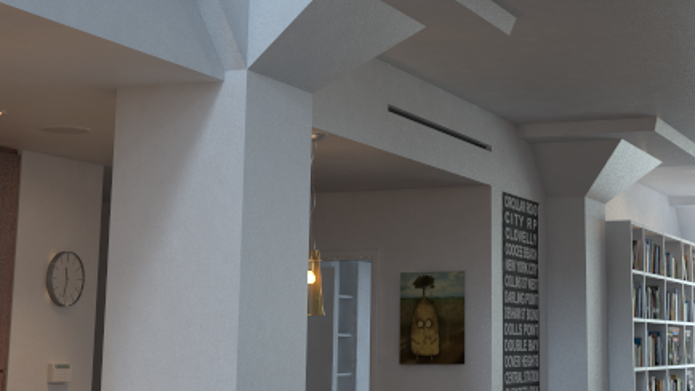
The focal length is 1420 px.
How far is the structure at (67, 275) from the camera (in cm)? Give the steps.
Endpoints: (65, 250), (65, 307)
Actual span ≈ 31.2 cm
Apparent span = 307 - 250 = 57 px
Depth = focal length * actual span / apparent span = 1420 * 31.2 / 57 = 777.3 cm
